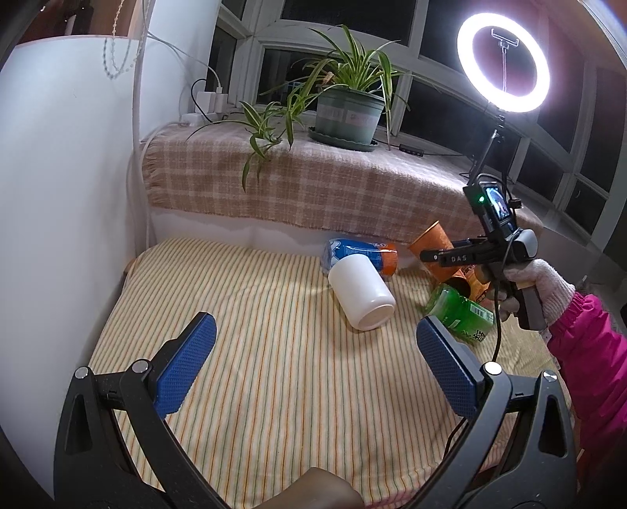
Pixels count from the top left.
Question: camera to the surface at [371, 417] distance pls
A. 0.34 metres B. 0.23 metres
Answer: B.

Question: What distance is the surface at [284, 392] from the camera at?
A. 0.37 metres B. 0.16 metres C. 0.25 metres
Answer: C.

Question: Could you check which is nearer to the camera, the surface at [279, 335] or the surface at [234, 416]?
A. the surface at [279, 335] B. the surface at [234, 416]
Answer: B.

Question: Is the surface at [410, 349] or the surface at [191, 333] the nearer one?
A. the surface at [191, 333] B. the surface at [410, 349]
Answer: A.

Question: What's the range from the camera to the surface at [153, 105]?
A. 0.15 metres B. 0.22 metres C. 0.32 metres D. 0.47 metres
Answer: C.

